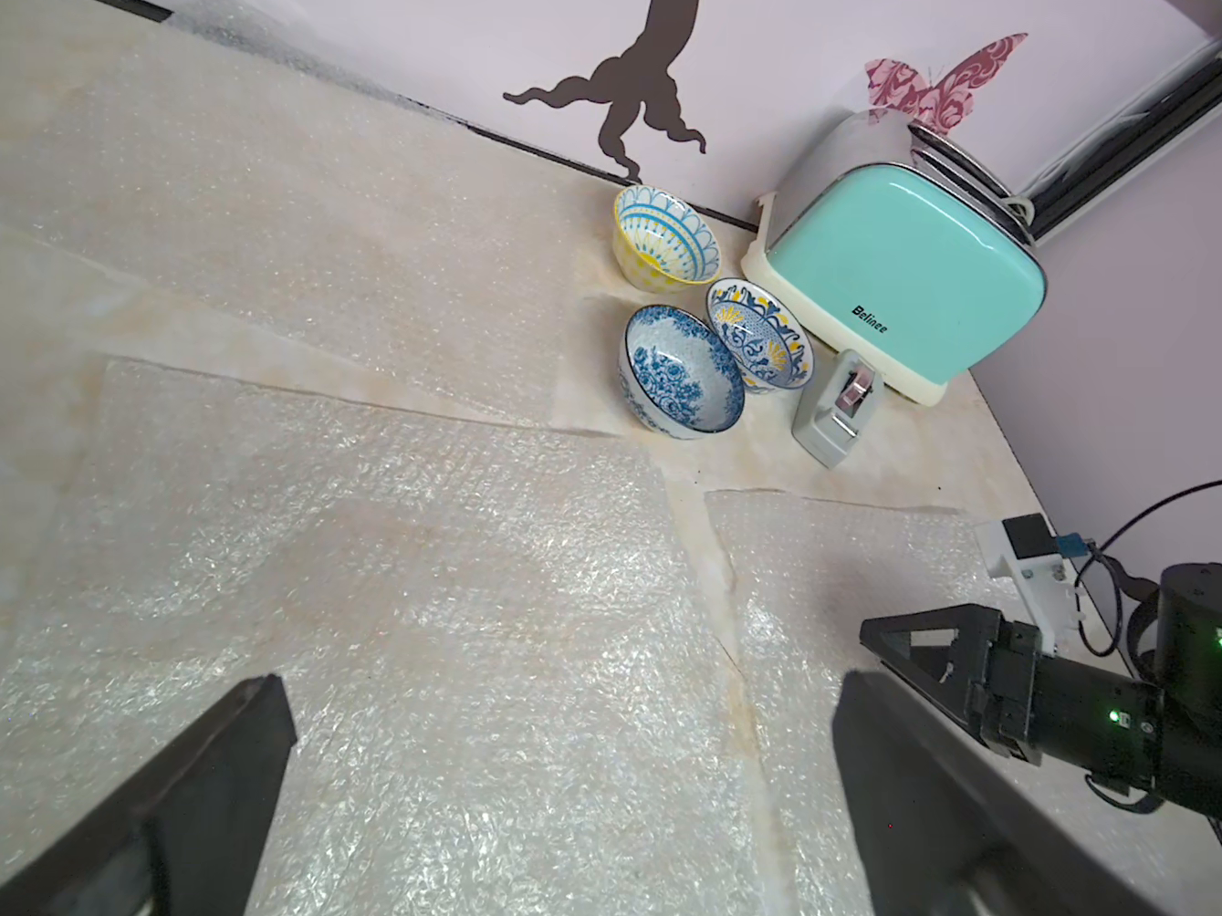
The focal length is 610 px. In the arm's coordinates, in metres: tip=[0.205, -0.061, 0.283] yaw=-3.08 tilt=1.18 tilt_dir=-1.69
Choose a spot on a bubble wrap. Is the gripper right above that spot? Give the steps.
Bubble wrap: at (444, 569)
Going straight down, the gripper lands at: (327, 838)
Offset right in the picture ~ 0.042 m
Offset up in the picture ~ 0.127 m
Picture right, in the arm's axes = (cos(yaw), sin(yaw)) = (cos(-3.08), sin(-3.08)) = (-0.998, -0.062)
Picture up, in the arm's axes = (-sin(yaw), cos(yaw)) = (0.062, -0.998)
Move = offset right * picture right + offset up * picture up = 0.042 * (-0.998, -0.062) + 0.127 * (0.062, -0.998) = (-0.034, -0.129) m
Goal = tip + move = (0.205, -0.061) + (-0.034, -0.129) = (0.171, -0.190) m
Length of the move = sqrt((-0.034)**2 + (-0.129)**2) = 0.133 m
Lined up (within 0.02 m)? 0.133 >= 0.02, so no
